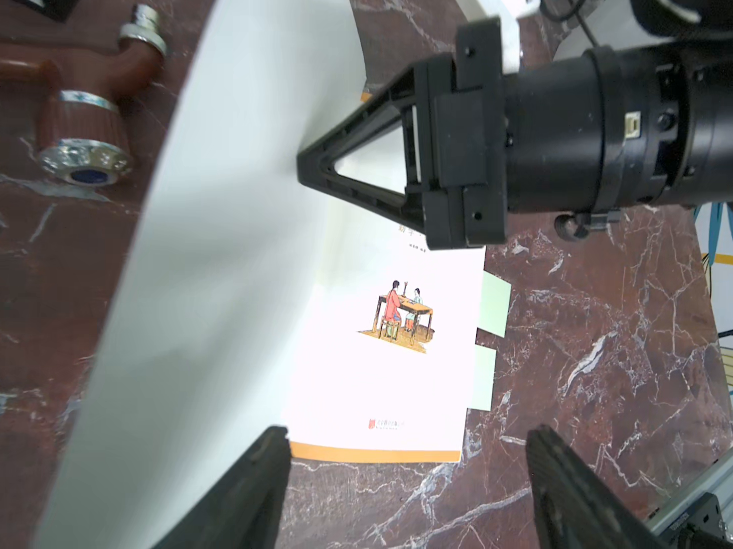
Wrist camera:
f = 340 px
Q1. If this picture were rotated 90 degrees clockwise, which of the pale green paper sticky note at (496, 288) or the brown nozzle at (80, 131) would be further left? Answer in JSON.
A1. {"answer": "the pale green paper sticky note"}

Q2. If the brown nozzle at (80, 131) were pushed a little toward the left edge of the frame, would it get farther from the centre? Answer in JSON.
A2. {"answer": "yes"}

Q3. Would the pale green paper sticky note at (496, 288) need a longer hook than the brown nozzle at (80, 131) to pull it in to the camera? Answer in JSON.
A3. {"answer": "yes"}

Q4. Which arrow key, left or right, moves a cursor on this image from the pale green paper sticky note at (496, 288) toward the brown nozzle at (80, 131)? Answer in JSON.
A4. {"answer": "left"}

